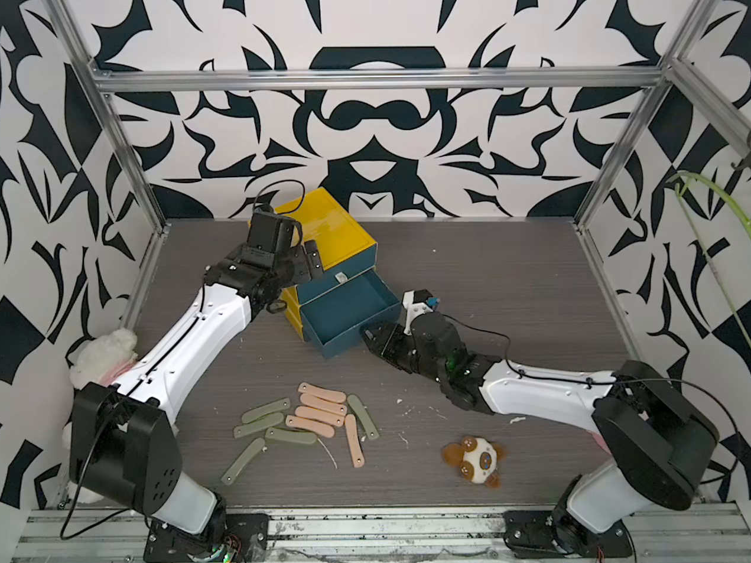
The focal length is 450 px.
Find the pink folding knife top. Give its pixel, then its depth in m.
(319, 390), 0.913 m
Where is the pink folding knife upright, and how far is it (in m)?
(356, 451), 0.849 m
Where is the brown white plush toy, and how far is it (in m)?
(477, 459), 0.809 m
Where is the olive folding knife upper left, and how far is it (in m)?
(253, 413), 0.885 m
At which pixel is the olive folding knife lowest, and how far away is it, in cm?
(248, 454), 84.0 cm
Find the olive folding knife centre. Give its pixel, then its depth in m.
(287, 435), 0.864 m
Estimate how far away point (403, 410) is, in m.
0.903
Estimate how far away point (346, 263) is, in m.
0.853
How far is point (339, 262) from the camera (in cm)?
85.2
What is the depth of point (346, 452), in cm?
84.6
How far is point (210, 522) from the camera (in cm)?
64.8
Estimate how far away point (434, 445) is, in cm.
85.6
